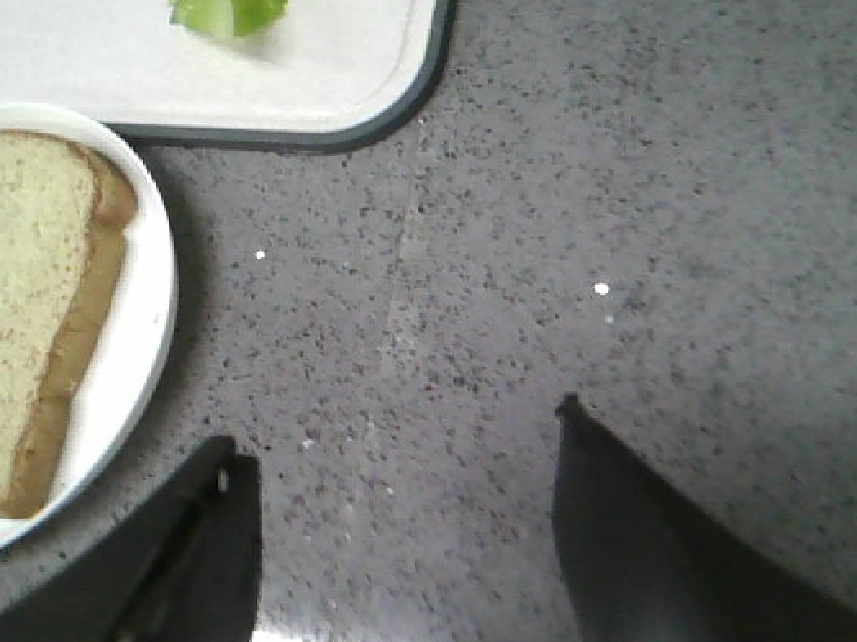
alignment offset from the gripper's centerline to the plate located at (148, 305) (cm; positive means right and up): [-9.3, -4.7]
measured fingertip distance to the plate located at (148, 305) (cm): 20.5
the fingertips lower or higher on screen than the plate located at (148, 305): lower
